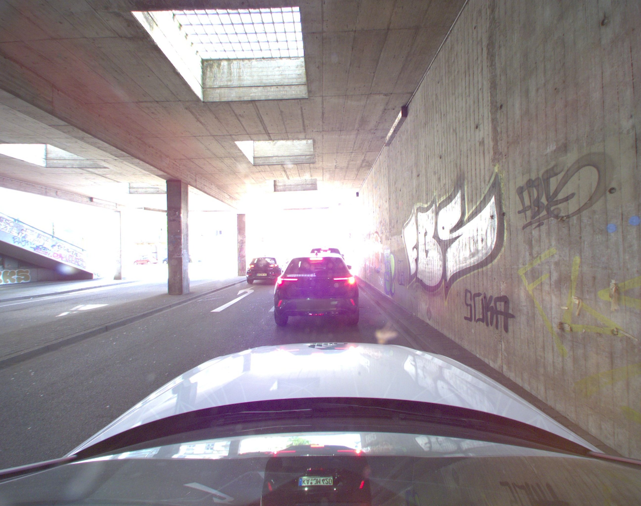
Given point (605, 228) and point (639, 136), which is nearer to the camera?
point (639, 136)

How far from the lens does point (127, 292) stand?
992 cm

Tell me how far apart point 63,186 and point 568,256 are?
686 inches

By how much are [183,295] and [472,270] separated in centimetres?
863

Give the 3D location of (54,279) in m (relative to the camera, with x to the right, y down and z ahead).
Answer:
(-16.91, 1.70, 14.98)

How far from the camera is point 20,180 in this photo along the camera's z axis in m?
10.4

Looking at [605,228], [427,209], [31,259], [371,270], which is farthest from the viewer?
[31,259]

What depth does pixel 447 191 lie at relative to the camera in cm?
397

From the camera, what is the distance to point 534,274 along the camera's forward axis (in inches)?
92.1

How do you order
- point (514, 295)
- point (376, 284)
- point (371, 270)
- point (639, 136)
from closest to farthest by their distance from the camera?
point (639, 136) < point (514, 295) < point (376, 284) < point (371, 270)

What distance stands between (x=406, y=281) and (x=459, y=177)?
117 inches

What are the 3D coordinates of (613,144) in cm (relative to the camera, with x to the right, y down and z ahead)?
(204, -75, 170)

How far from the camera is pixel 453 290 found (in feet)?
12.5

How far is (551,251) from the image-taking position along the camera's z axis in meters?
2.18

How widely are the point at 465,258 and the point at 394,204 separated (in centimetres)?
364

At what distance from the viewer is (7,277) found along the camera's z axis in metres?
12.8

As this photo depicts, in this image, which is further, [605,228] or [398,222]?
[398,222]

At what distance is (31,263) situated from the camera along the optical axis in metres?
13.7

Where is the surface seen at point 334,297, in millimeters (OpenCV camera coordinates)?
(187, 908, 4852)

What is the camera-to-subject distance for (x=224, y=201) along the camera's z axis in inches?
483

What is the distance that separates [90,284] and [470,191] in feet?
60.3

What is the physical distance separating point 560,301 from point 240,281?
12.7 meters

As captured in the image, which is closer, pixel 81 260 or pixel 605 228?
pixel 605 228
